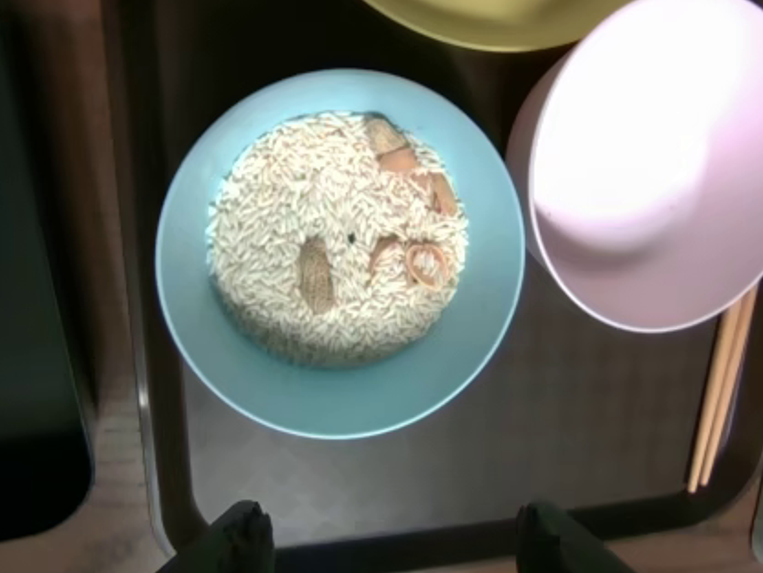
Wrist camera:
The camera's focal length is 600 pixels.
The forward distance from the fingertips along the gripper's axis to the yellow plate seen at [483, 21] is 18 cm.
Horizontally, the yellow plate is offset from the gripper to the right.
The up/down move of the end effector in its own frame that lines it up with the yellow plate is 8 cm up.
